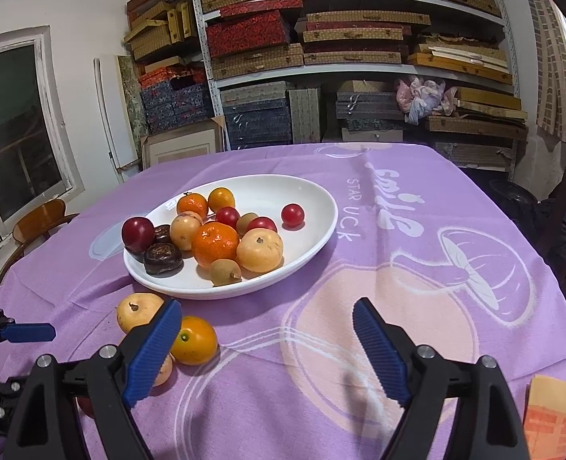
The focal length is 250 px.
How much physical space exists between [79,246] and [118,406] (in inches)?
18.29

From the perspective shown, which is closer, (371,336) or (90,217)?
(371,336)

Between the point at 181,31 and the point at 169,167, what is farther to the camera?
the point at 181,31

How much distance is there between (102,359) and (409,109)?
1381 mm

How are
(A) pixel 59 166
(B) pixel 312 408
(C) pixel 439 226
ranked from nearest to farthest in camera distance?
(B) pixel 312 408, (C) pixel 439 226, (A) pixel 59 166

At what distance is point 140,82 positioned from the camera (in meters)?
1.35

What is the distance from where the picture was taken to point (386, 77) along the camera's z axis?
1.15 metres

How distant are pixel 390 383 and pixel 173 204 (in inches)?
14.23

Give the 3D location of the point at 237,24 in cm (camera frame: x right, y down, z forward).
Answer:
(-21.5, -107.6, 94.5)

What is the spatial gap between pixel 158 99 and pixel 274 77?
2.815 feet

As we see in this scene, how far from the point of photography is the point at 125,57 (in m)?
1.15

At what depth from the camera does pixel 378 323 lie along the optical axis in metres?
0.09

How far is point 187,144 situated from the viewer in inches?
54.37

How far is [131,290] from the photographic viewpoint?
0.24 meters

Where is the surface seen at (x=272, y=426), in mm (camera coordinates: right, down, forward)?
(-4, 120, 116)

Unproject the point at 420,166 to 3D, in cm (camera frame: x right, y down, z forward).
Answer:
(29.7, -13.7, 46.3)

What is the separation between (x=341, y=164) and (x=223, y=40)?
110.1cm

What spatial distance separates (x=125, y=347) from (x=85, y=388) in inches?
0.90

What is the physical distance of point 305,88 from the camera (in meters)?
1.22

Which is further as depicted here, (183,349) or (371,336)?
(183,349)

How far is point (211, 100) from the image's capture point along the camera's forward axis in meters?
1.35

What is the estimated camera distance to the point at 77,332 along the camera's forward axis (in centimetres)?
18.0

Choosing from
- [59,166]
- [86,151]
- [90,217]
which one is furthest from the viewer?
[86,151]
